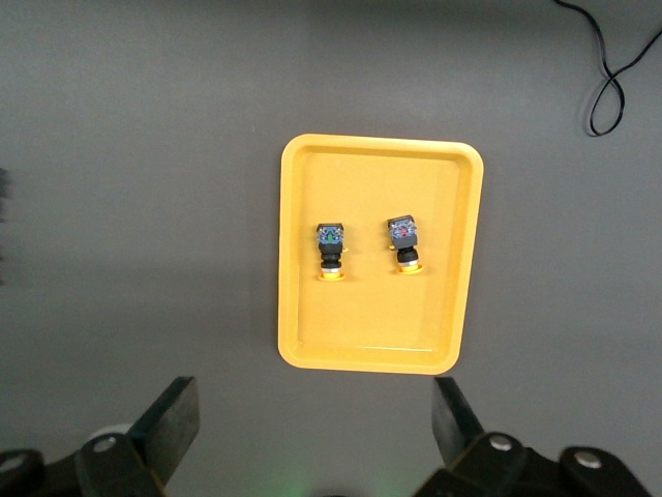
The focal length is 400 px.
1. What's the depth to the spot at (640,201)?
Roughly 55.5 cm
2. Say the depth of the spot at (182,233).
Roughly 58.0 cm
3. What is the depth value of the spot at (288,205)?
Roughly 53.3 cm
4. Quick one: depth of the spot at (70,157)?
Roughly 55.9 cm
